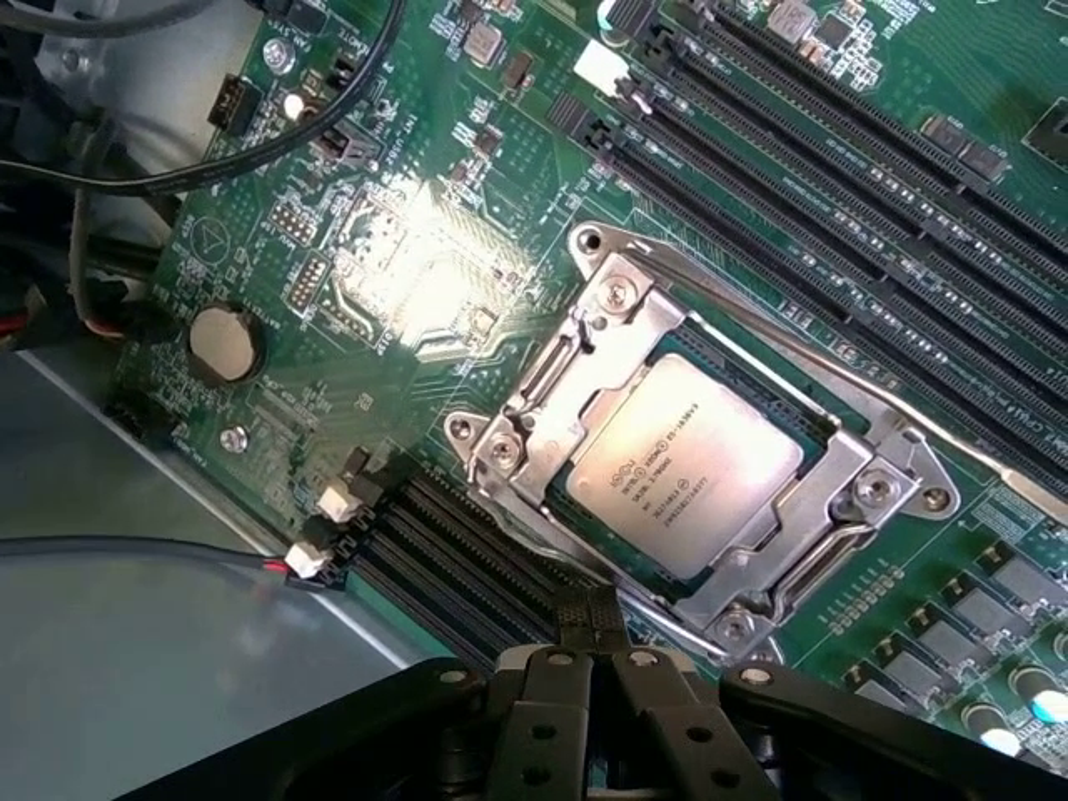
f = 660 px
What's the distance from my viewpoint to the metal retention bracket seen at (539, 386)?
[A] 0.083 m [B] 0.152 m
B
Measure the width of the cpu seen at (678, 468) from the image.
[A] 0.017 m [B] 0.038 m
B
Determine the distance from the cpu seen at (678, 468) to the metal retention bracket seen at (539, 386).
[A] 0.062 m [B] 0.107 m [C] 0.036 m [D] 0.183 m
C
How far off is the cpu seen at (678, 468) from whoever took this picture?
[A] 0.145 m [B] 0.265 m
A
